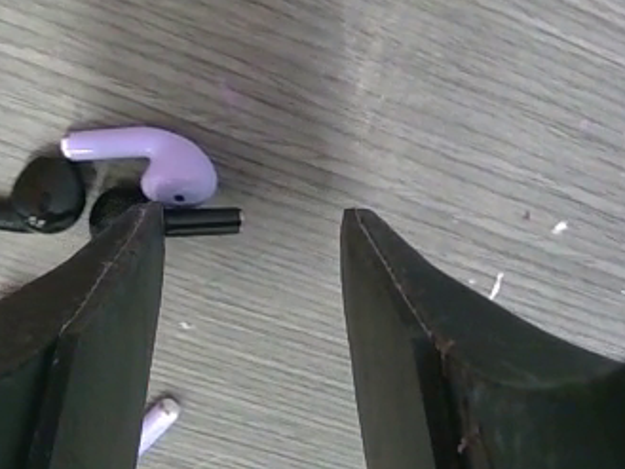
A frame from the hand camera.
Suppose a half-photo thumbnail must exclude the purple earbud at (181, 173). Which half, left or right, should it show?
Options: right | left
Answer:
right
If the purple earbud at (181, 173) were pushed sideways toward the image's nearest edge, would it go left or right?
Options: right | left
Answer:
left
